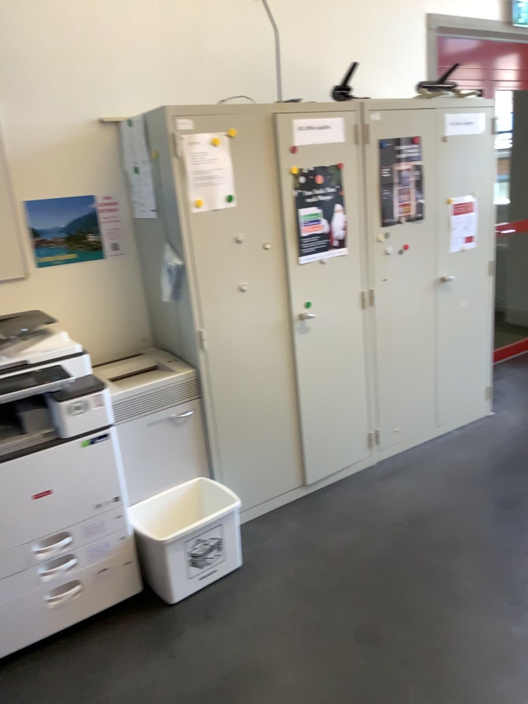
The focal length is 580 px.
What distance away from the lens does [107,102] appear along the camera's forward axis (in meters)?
2.61

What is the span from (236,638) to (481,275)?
7.99ft

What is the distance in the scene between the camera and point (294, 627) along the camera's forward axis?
84.1 inches

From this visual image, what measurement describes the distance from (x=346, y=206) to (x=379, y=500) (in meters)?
1.47

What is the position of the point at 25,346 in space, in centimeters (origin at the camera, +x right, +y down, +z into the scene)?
(-88, 1, 215)

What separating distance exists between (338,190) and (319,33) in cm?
104

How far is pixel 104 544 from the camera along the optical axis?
2.23 metres

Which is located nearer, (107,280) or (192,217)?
(192,217)

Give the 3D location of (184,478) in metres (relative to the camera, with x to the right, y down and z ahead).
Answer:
(-0.35, 0.61, 2.63)

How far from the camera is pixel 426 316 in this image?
328 centimetres

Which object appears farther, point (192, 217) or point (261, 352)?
point (261, 352)

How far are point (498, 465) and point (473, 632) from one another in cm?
129

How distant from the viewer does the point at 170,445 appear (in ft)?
8.38

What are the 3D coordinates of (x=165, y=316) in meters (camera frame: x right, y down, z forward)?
(-0.46, -0.13, 2.75)

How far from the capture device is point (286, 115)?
2527mm

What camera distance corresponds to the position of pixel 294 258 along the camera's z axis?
269 cm

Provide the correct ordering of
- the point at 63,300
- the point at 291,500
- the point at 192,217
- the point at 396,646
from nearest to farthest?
the point at 396,646 → the point at 192,217 → the point at 63,300 → the point at 291,500

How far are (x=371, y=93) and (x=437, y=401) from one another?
1.86m

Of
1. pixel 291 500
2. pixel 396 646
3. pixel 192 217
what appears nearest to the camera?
pixel 396 646

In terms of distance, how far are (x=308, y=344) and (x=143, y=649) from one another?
1.48 m

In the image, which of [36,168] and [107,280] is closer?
[36,168]

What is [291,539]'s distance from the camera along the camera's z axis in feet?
8.78

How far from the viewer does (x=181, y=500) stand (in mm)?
2594
